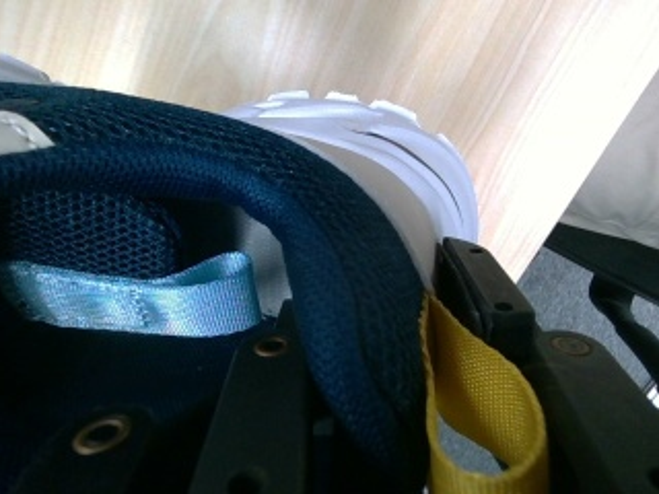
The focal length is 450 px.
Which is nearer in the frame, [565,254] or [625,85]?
[625,85]

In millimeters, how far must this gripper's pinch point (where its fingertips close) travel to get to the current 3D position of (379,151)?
40

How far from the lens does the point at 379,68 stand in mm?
280

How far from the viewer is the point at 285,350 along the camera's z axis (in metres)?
0.07

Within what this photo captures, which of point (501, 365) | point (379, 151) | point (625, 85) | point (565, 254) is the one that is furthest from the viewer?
point (565, 254)

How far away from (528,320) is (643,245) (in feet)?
1.67

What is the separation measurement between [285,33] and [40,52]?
0.15m

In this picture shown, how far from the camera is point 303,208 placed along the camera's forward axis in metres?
0.07

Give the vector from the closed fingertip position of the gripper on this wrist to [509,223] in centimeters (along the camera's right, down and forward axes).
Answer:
(11.1, -2.4, 19.5)

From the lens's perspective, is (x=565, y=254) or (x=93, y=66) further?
(x=565, y=254)

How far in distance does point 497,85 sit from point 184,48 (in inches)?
7.81

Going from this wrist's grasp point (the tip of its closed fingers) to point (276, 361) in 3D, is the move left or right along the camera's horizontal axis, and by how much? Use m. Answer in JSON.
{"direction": "left", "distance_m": 0.024}

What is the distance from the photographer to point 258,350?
0.07 m

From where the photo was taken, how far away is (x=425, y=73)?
0.917 ft

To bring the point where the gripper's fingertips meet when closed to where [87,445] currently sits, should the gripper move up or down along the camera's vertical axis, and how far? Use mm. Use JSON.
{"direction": "down", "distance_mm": 17}

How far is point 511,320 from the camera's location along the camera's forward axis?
7.3cm

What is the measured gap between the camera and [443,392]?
0.08 meters

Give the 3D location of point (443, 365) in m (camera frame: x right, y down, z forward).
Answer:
(0.020, 0.021, 0.077)

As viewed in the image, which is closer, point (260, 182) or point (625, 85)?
point (260, 182)

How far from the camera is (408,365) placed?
0.227ft

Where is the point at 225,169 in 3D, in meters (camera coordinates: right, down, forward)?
(-0.018, -0.013, 0.077)

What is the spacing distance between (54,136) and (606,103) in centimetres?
31.2

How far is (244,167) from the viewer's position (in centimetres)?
7.7

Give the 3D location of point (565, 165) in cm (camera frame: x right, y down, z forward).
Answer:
(15.9, -5.5, 29.2)

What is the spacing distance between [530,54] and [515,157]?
64 mm

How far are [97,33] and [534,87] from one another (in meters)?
0.28

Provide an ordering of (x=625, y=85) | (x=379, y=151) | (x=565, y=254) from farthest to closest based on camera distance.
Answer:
(x=565, y=254)
(x=625, y=85)
(x=379, y=151)
